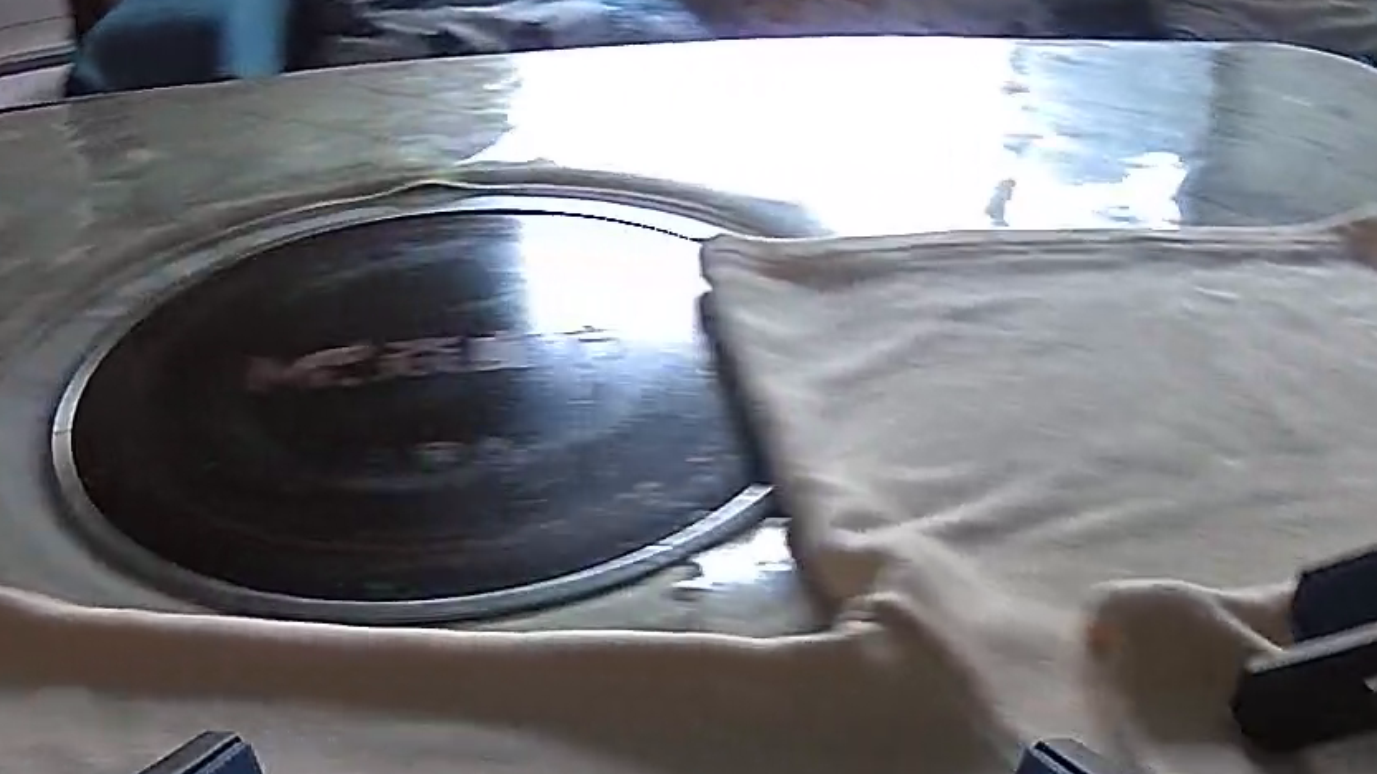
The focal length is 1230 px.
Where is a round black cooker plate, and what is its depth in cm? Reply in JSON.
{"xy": [453, 410], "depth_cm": 32.9}
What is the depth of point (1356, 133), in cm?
55.0
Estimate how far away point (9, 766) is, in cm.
20.6
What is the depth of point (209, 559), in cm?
27.2
